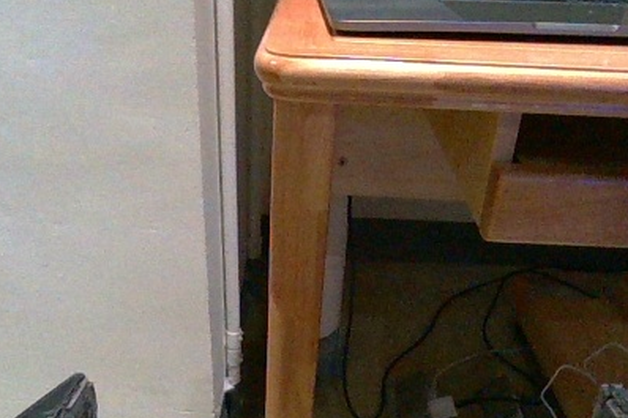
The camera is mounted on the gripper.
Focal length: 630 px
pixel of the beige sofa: No beige sofa visible.
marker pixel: Not found.
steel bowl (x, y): Not visible.
